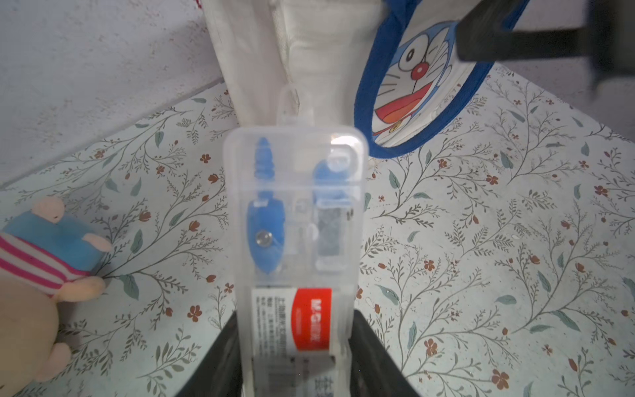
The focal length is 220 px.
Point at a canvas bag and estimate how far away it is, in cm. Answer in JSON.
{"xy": [367, 54], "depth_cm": 14.8}
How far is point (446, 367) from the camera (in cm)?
24.3
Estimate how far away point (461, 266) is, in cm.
28.9
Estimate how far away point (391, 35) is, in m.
0.132
